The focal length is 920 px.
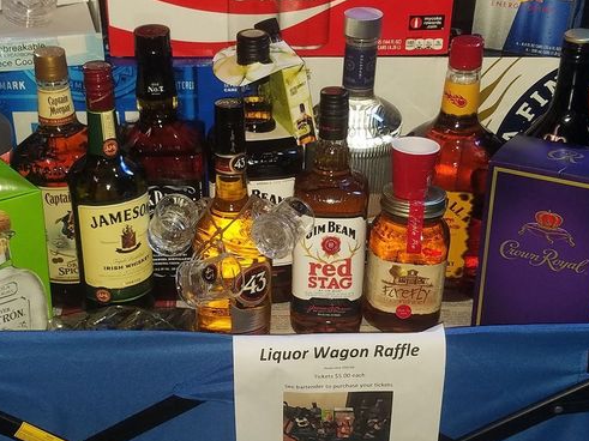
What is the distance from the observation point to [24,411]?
0.98 meters

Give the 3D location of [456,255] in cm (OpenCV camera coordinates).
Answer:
(21, 5, 121)

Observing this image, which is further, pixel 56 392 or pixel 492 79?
pixel 492 79

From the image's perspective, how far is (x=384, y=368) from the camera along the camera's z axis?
97 centimetres

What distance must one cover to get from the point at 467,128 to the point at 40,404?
0.61 metres

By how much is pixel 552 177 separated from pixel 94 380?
535 millimetres

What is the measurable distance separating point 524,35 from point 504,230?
0.32m

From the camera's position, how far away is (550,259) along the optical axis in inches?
41.3

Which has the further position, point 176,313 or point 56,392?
point 176,313

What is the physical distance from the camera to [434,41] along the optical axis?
1.23 metres

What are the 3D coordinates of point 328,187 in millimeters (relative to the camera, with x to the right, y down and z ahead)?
(39, -38, 1071)

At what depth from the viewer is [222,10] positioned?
1.19 metres

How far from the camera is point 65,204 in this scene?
1.14 meters

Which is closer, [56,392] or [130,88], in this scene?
[56,392]

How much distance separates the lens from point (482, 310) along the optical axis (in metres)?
1.11

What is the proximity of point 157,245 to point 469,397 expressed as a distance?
1.31ft

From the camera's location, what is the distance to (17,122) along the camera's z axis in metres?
1.24

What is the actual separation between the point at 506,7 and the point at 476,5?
4cm

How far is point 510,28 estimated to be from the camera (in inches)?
48.9

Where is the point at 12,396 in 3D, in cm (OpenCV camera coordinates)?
(-30, 19, 97)

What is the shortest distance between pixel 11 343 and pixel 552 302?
60cm
